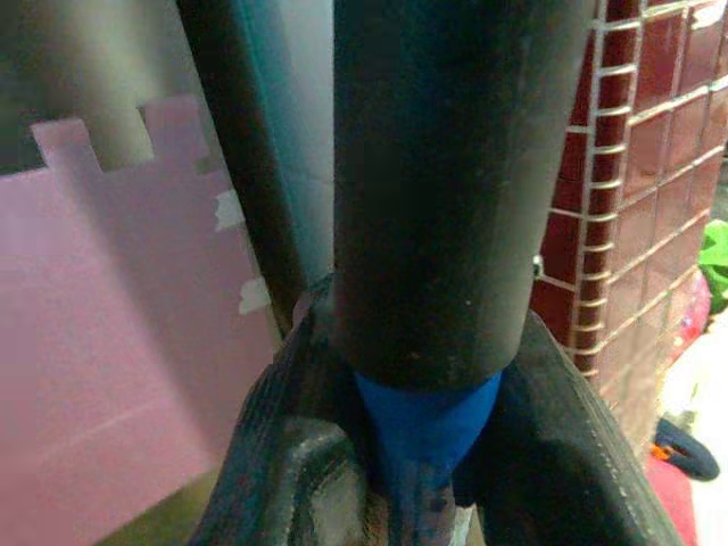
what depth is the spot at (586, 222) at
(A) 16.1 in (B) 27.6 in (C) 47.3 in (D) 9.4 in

D

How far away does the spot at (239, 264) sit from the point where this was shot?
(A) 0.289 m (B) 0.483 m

B

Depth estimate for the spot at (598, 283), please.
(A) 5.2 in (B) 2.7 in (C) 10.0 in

C

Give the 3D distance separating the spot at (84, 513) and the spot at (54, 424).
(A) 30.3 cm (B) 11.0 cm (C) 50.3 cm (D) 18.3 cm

B

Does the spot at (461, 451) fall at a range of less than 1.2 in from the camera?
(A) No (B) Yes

A

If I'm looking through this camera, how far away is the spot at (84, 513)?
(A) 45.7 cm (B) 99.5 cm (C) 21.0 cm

A

